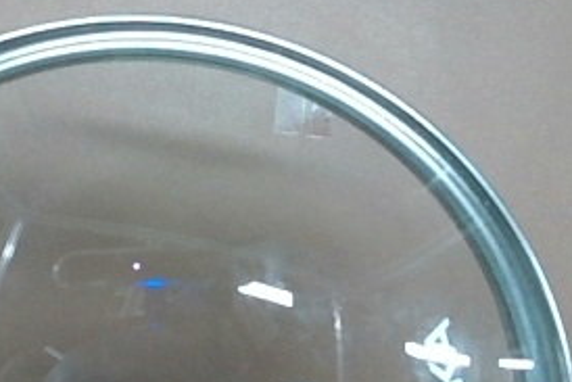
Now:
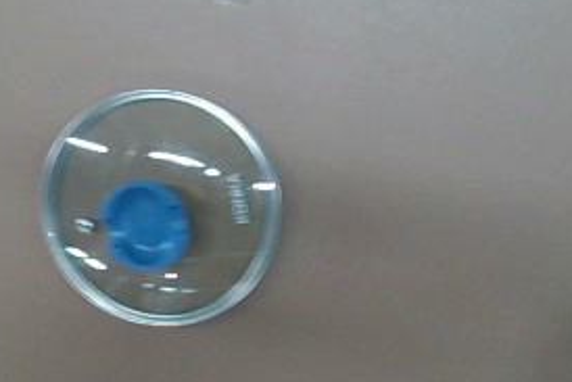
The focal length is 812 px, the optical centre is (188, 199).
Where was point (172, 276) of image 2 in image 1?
out of view
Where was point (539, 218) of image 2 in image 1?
out of view
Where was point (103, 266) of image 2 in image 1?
out of view
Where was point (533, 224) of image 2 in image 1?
out of view
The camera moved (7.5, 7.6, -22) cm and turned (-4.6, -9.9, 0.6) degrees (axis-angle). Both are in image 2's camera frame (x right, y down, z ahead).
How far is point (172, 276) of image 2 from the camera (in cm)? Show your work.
In image 1: out of view, so can't triangulate
Depth by eye ~ 59.0 cm
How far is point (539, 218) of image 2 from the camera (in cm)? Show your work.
In image 1: out of view, so can't triangulate
Depth by eye ~ 54.0 cm
